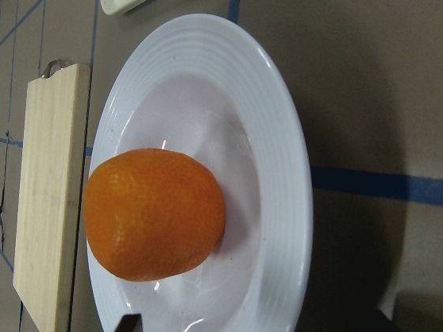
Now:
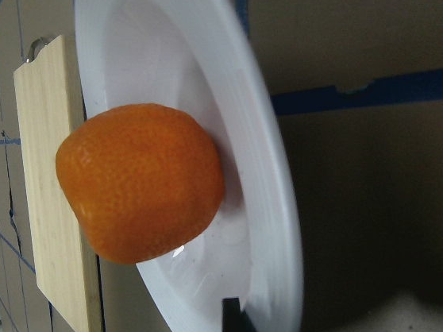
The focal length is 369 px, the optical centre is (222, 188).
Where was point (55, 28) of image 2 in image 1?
[72, 54]
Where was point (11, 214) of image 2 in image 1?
[0, 211]
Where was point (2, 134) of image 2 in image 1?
[6, 134]
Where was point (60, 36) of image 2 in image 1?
[76, 65]
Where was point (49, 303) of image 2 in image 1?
[21, 303]
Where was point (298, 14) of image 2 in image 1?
hidden
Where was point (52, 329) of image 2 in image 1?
[20, 328]
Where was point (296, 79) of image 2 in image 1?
hidden
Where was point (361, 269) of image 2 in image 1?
hidden
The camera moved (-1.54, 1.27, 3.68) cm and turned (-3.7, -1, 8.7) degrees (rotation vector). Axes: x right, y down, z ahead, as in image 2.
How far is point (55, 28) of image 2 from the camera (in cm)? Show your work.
Same point in image 1: (72, 54)
Lens distortion: small
Corrected for the turn = (72, 54) rotated by (3.7, 1, -8.7) degrees = (55, 52)
Disparity in y = 52 - 28 = 24 px
Pixels from centre = 52 - 188 = -136 px
Depth = (focal length × move down - pixels from centre × move ahead) / disparity = (369 × 1.27 - (-136) × 3.68) / 24 = (468.63 - (-500.48)) / 24 = 969.11 / 24 = 40.4 cm
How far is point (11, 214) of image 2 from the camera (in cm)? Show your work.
Same point in image 1: (0, 211)
Lens distortion: small
Corrected for the turn = (0, 211) rotated by (3.7, 1, -8.7) degrees = (14, 219)
Disparity in y = 219 - 214 = 5 px, too small to triangulate
Depth by eye ≈ 74.9 cm
